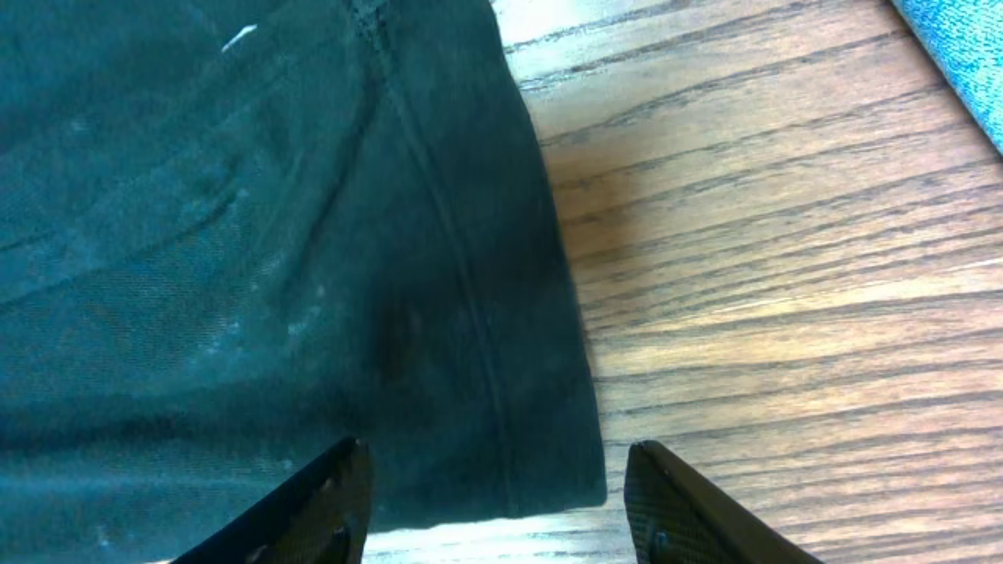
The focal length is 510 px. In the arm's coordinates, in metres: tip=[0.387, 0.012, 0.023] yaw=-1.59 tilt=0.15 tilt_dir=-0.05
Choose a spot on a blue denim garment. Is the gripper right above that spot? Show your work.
Blue denim garment: at (956, 25)
Spot straight below the gripper: (496, 393)
Gap right in the picture ≈ 0.084 m
Gap up in the picture ≈ 0.079 m
Picture right, in the arm's axes = (cos(yaw), sin(yaw)) = (cos(-1.59), sin(-1.59)) = (-0.019, -1.000)
Picture up, in the arm's axes = (-sin(yaw), cos(yaw)) = (1.000, -0.019)
Move = gap right · picture right + gap up · picture up = 0.084 · (-0.019, -1.000) + 0.079 · (1.000, -0.019) = (0.077, -0.086) m
New position = tip + move = (0.387, 0.012) + (0.077, -0.086) = (0.464, -0.074) m
Distance to move = √(0.077² + (-0.086)²) = 0.115 m
Lined up (within 0.02 m)? 0.115 ≥ 0.02, so no
